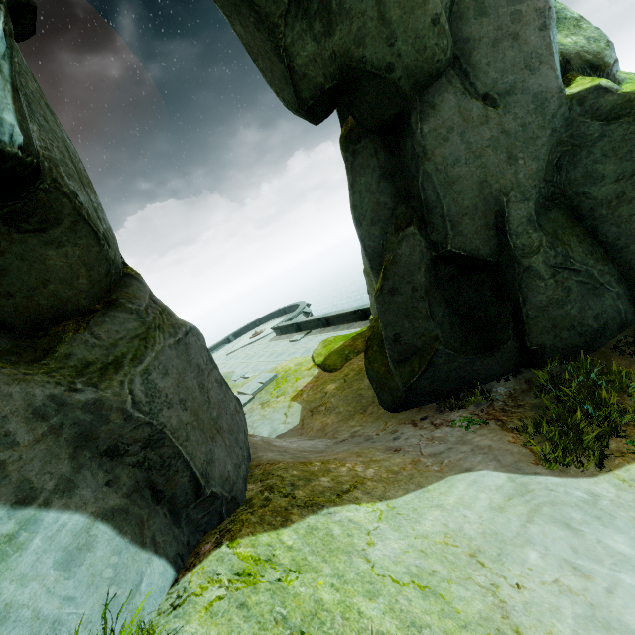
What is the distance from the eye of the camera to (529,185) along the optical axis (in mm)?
5906

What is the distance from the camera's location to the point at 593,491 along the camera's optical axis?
13.1ft

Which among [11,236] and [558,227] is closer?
[11,236]

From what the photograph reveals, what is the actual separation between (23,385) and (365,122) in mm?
6825

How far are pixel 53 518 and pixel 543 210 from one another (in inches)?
322

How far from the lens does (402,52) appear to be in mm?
5238

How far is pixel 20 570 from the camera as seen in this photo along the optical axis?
1876 millimetres

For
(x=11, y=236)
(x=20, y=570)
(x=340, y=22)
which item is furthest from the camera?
(x=340, y=22)

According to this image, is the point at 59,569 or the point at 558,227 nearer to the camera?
the point at 59,569

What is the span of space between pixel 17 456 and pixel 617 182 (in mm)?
8885

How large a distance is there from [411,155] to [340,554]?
6366mm

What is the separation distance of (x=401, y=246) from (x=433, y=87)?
9.18 ft

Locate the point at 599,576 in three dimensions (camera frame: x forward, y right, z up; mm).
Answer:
(2971, 2641, -2428)

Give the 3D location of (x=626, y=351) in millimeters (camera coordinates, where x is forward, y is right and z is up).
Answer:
(6078, 5917, -655)

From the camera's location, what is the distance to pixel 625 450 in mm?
4609

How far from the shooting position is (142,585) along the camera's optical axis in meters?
2.48

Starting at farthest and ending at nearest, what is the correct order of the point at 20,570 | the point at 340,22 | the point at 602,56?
the point at 602,56, the point at 340,22, the point at 20,570

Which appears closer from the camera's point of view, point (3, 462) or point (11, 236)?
point (3, 462)

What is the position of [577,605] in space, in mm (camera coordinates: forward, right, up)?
(2719, 2230, -2468)

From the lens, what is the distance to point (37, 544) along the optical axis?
1991 mm

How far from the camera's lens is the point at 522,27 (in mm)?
5484

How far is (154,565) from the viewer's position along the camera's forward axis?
2635 millimetres

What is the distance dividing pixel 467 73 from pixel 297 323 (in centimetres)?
2012
